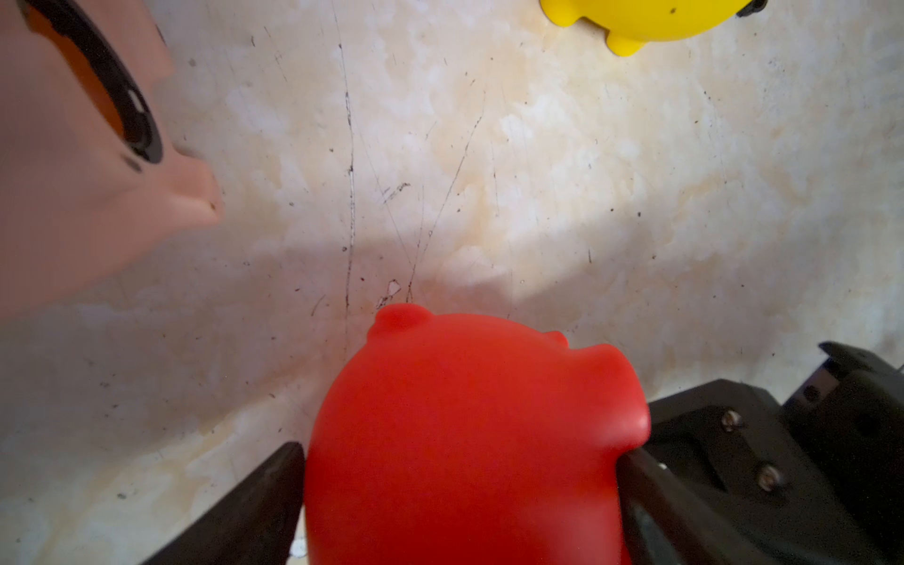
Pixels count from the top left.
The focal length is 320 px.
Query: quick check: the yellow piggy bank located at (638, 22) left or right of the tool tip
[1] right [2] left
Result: [1]
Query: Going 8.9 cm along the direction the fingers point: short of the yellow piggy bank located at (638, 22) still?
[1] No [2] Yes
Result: [2]
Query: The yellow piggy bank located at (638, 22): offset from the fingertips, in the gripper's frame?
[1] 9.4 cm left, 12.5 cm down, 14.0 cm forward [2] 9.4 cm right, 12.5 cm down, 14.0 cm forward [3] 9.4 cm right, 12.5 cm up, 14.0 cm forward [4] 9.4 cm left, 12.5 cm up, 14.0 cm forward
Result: [3]
